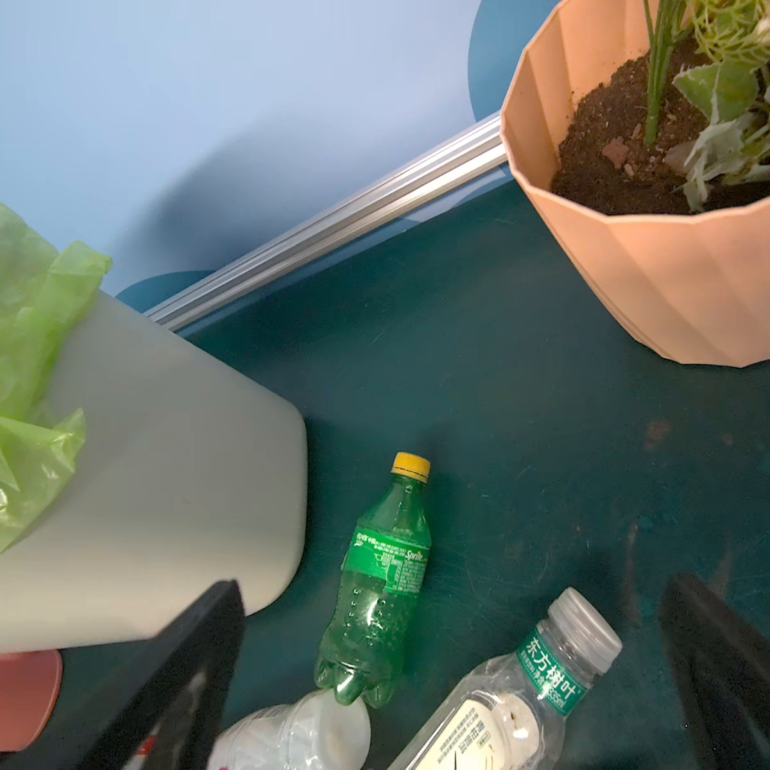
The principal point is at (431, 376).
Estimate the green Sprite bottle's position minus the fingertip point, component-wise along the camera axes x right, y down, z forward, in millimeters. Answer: -36, 87, 220
